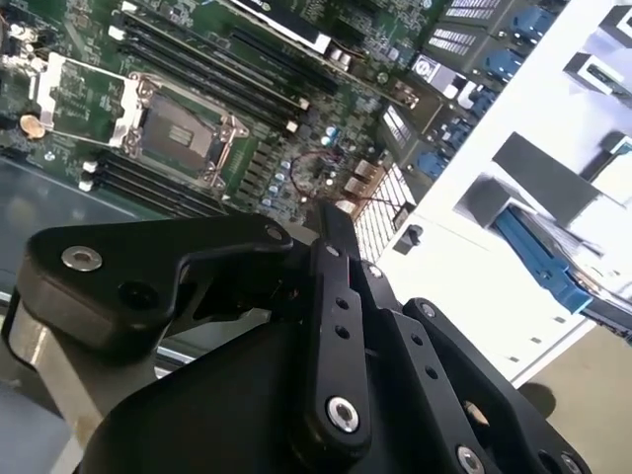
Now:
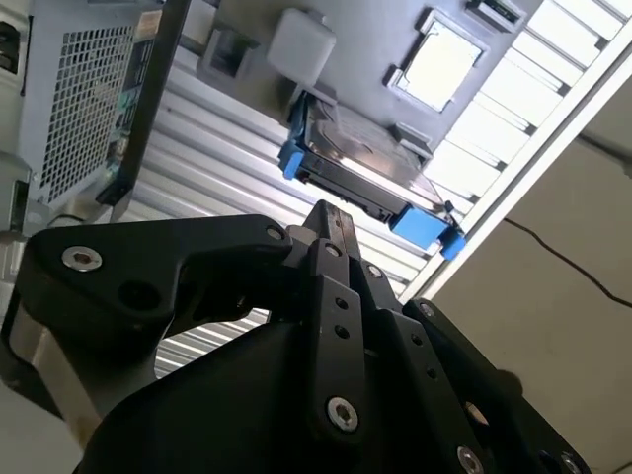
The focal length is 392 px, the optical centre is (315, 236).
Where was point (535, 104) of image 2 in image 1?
out of view
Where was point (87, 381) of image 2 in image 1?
on the gripper
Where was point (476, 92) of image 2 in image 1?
out of view
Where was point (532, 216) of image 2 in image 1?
hidden
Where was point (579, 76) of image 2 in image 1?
out of view
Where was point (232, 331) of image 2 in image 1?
hidden
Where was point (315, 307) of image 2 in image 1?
on the gripper
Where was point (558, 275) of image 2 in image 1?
hidden
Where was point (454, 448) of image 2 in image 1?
on the gripper
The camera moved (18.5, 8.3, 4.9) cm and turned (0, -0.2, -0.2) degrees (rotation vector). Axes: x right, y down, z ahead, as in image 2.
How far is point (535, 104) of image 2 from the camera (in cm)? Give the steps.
In image 1: out of view, so can't triangulate
Estimated depth ≈ 34.0 cm
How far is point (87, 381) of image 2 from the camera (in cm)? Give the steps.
In image 1: it moves with the camera, so can't triangulate
Estimated depth ≈ 6.3 cm
